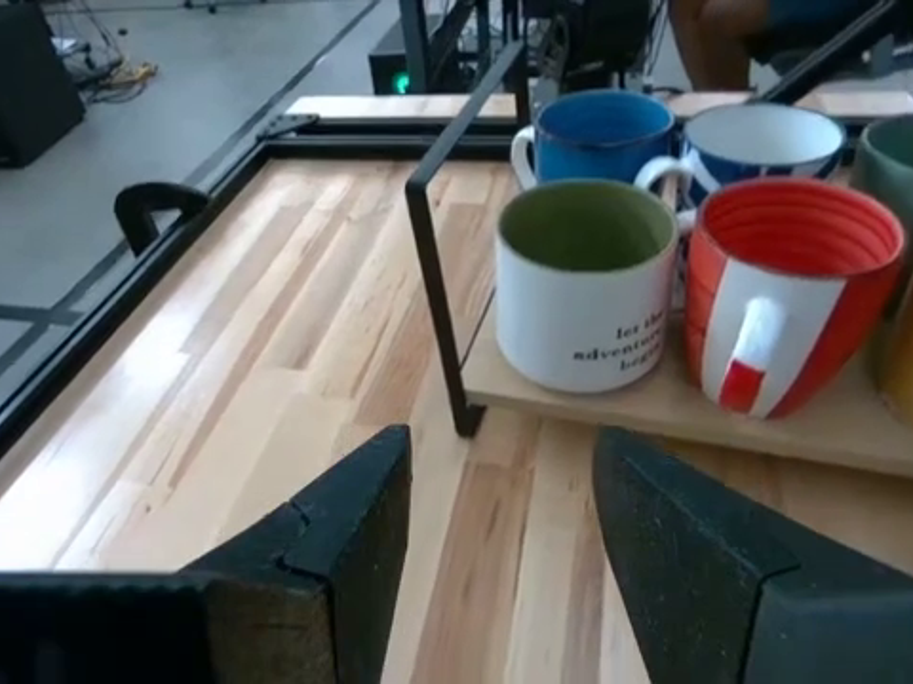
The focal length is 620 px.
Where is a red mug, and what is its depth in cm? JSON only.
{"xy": [796, 253], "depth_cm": 31.4}
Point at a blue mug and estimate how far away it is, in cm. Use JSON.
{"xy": [579, 151], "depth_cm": 36.3}
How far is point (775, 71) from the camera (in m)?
1.977
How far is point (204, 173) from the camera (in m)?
2.758
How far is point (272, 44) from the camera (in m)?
4.094
